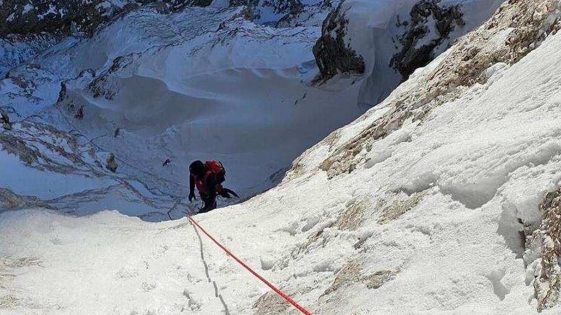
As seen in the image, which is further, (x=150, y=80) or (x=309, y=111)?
(x=150, y=80)

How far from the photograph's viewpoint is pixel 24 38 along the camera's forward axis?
3141 cm

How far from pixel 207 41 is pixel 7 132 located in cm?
836

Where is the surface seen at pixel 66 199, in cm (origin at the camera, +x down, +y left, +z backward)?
(72, 364, -961)

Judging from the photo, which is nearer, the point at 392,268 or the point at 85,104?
the point at 392,268

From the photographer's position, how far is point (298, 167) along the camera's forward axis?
25.8 ft

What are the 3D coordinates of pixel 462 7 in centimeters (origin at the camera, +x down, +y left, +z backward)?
(-307, -376, -1236)

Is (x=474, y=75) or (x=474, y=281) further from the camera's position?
(x=474, y=75)

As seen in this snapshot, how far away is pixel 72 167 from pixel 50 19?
73.6ft

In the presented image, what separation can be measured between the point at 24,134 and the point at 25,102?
10.6m

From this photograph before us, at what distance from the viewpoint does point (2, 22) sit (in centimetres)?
3095

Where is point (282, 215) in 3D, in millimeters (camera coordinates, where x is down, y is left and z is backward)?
(567, -15, -5540)

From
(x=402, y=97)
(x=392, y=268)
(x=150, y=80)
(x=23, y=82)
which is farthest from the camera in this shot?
(x=23, y=82)

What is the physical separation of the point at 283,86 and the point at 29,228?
11.8 metres

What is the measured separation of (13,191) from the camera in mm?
9582

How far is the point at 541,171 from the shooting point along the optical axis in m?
3.09

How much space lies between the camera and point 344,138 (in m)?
7.68

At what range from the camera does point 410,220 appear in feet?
11.9

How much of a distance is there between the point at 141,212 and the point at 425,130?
594cm

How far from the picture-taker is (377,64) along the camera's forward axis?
48.7ft

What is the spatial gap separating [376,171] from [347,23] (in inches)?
421

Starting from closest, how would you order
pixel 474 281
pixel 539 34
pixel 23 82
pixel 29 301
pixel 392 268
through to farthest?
pixel 474 281 < pixel 392 268 < pixel 29 301 < pixel 539 34 < pixel 23 82

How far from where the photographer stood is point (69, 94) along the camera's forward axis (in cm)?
2160
